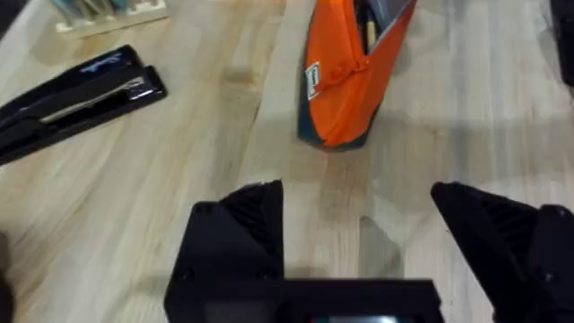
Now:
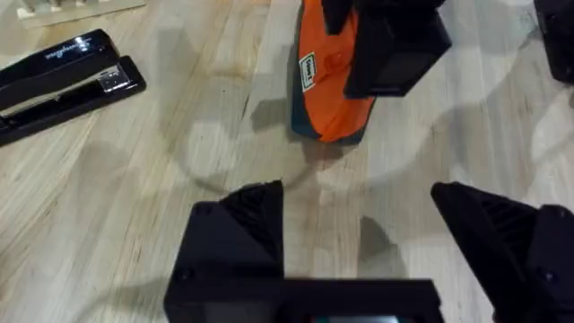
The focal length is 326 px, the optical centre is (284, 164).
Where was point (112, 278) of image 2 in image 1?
[134, 268]
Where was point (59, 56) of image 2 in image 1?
[92, 70]
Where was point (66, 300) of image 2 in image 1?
[97, 283]
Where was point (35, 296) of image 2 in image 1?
[71, 279]
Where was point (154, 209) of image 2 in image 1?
[172, 206]
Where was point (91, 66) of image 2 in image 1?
[119, 78]
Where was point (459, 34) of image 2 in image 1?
[469, 40]
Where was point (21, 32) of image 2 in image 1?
[60, 44]
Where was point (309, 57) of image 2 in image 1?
[314, 67]
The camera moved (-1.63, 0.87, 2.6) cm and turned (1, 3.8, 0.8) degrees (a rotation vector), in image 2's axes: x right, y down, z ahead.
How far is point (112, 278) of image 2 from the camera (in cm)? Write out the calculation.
Match in image 1: (134, 268)
Lens distortion: small
With the camera's turn undone = (134, 268) rotated by (-1, -3.8, -0.8) degrees = (108, 280)
Shift in x = 108 - 112 = -4 px, too small to triangulate
Depth ≈ 26.4 cm
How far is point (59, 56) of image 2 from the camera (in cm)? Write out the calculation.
Match in image 1: (92, 70)
Lens distortion: small
With the camera's turn undone = (92, 70) rotated by (-1, -3.8, -0.8) degrees = (61, 75)
Shift in y = 75 - 56 = 19 px
Pixels from centre = 75 - 164 = -89 px
Depth = (focal length * move down - pixels from centre * move ahead) / shift = (326 * 0.87 - (-89) * 2.6) / 19 = (283.62 - (-231.4)) / 19 = 515.02 / 19 = 27.1 cm
